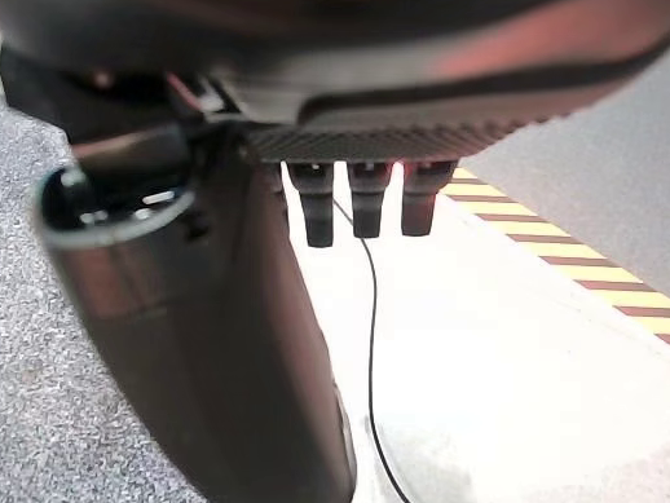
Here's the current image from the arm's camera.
Which object, the spot at pixel [7, 292] or the spot at pixel [195, 292], has more distance to the camera? Answer in a sentence.

Between the spot at pixel [7, 292] and the spot at pixel [195, 292], the object deeper in the scene is the spot at pixel [7, 292].

Give me the range from the camera to the spot at pixel [57, 345]. Report lengths in centimetres. Answer in a sentence.

From the lens, the spot at pixel [57, 345] is about 42.0 centimetres away.

Taking 10 centimetres as the threshold, is the spot at pixel [265, 370] beyond it from the camera? (yes/no)

no

how far away is the spot at pixel [263, 95] from the spot at pixel [195, 292]
Report lengths in centimetres. Answer in a sentence.

The 3D distance between the spot at pixel [195, 292] and the spot at pixel [263, 95] comes to 2.7 centimetres.

Is the gap between the camera and the spot at pixel [283, 468] smaller than 9.8 centimetres? (yes/no)

yes

Estimate the camera's range to the spot at pixel [263, 95]. Report lengths in centimetres. Answer in a sentence.

In camera coordinates, the spot at pixel [263, 95] has a depth of 5.2 centimetres.

At what distance from the camera does the spot at pixel [230, 133] appear in centimetres? Answer in a sentence.

In this image, the depth of the spot at pixel [230, 133] is roughly 5.5 centimetres.

